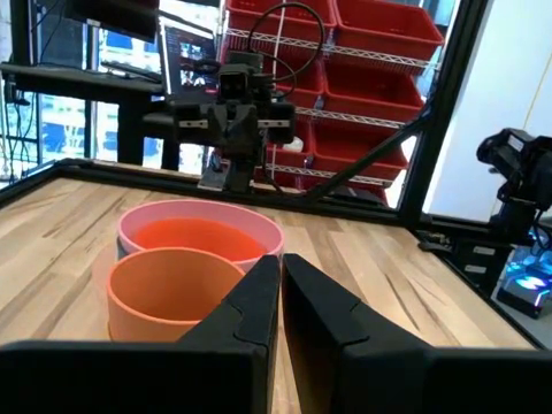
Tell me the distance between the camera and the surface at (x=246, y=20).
Roughly 195 centimetres.
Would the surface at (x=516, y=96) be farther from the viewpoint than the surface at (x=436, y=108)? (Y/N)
Y.
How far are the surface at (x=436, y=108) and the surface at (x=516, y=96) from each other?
Roughly 271 centimetres.
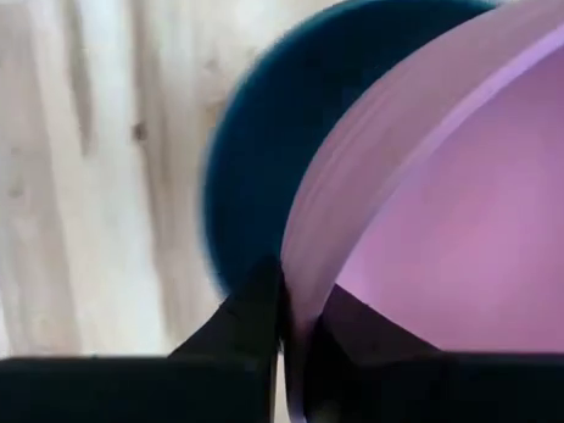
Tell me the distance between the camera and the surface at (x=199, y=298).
Roughly 25 centimetres.
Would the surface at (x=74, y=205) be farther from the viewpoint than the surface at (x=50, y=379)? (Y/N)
Y.
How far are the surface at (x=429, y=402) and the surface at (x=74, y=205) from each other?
Roughly 23 centimetres.
